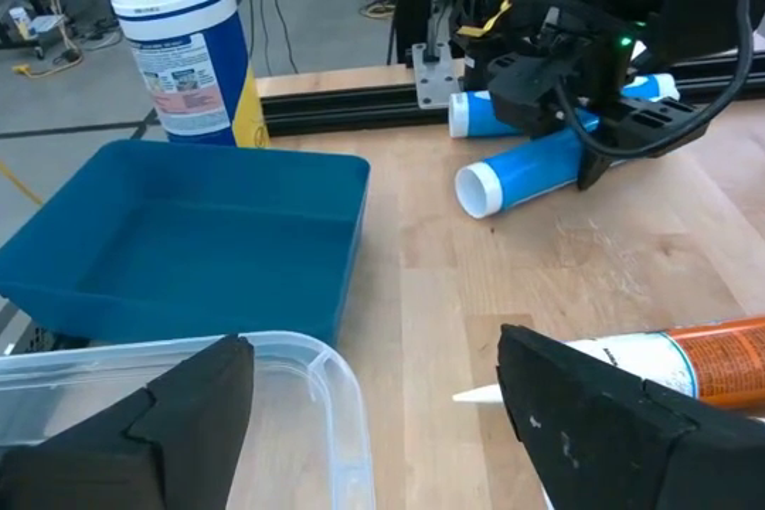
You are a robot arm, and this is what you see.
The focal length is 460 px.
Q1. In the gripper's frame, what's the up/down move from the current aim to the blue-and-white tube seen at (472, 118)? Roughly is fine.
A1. The gripper's vertical error to the blue-and-white tube seen at (472, 118), expressed in its own frame, is 3 centimetres up.

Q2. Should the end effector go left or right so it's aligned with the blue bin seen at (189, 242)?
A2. With the gripper as reference, the blue bin sits to the left.

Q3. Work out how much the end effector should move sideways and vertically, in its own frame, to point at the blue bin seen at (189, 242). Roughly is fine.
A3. In the gripper frame, pointing the fingers straight at the blue bin seen at (189, 242) calls for a shift of 14 centimetres left and 8 centimetres down.

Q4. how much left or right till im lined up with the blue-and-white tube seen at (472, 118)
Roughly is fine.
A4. The side-to-side move that centers the gripper on the blue-and-white tube seen at (472, 118) is 14 centimetres right.

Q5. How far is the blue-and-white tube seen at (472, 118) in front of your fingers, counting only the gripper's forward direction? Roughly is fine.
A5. The fingertips would draw level with the blue-and-white tube seen at (472, 118) after a forward move of 40 centimetres.

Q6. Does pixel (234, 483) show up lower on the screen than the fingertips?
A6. Yes.

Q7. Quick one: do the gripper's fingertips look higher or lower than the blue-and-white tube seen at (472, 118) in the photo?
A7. In the photo, the gripper's fingertips appear lower than the blue-and-white tube seen at (472, 118).

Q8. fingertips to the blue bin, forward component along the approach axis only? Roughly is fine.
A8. Ignoring sideways offset, the blue bin is ahead of the fingertips along the approach axis by 32 centimetres.

